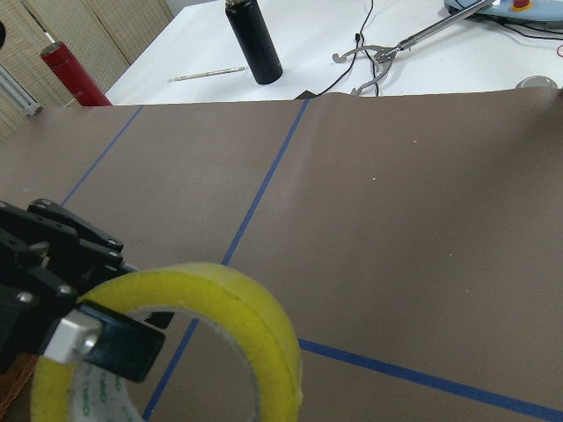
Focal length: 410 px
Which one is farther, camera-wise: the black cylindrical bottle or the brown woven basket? The black cylindrical bottle
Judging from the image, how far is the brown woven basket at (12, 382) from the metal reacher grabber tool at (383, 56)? 84.2 cm
